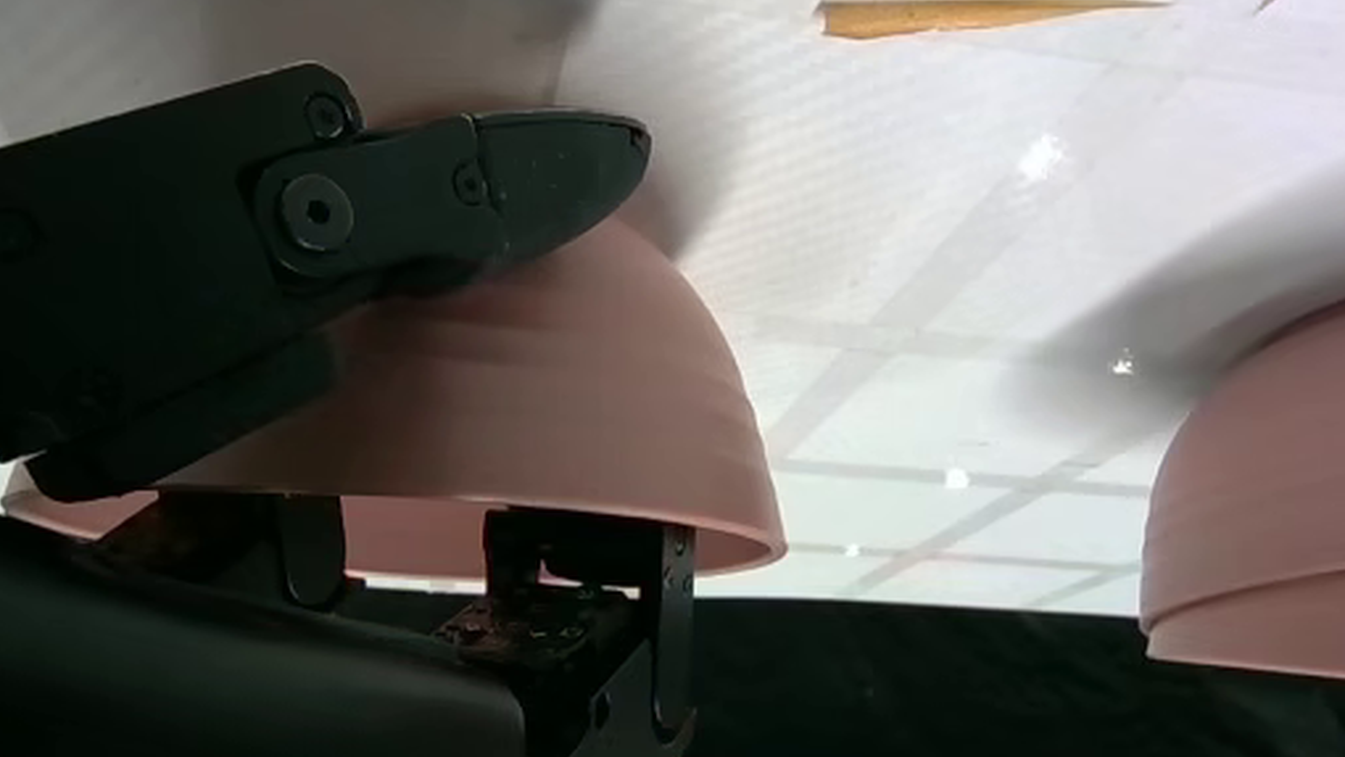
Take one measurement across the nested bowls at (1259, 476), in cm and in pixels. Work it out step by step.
Actual size ≈ 6.7 cm
Opposite edges: (1259, 349), (1259, 668)
Size in the image = 668 − 349 = 319 px
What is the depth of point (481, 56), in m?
0.150
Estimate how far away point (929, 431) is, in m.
0.289
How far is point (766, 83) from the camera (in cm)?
15.4
